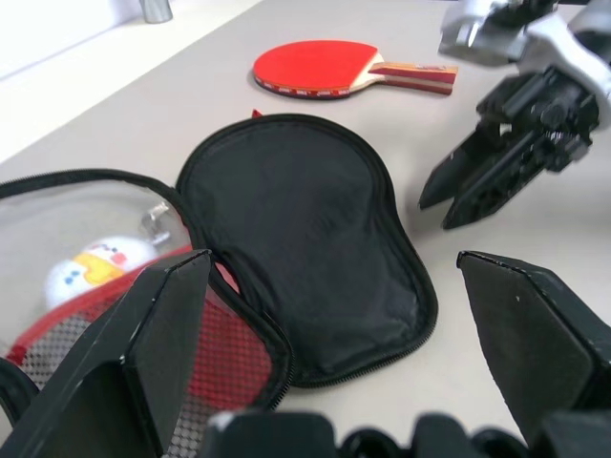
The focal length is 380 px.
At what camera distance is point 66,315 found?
204 millimetres

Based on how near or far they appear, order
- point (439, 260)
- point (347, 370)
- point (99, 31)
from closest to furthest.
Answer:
point (347, 370), point (439, 260), point (99, 31)

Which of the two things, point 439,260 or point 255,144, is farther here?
point 255,144

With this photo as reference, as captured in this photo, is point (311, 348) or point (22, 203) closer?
point (311, 348)

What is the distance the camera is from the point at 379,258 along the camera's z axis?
0.252 meters

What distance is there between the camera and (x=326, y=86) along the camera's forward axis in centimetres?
43.0

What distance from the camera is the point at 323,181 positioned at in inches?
12.31

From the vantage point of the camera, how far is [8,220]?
302mm

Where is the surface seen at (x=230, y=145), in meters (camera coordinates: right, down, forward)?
(-0.073, -0.082, 0.363)

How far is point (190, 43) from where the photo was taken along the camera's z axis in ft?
1.925

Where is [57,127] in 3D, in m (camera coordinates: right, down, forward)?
(-0.279, -0.116, 0.417)

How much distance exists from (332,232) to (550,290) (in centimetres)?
20.1

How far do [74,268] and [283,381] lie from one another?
0.150 m

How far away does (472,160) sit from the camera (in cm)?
26.0

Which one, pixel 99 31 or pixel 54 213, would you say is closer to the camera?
pixel 54 213

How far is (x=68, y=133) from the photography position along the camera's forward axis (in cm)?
40.6

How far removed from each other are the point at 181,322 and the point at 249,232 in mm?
195

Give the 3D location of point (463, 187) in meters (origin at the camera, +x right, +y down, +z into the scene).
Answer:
(0.102, -0.028, 0.244)

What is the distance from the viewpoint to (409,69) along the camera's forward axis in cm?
43.2

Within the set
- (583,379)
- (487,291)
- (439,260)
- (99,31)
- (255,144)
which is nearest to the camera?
(583,379)

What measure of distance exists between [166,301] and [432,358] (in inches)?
7.06

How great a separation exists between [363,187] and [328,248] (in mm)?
71
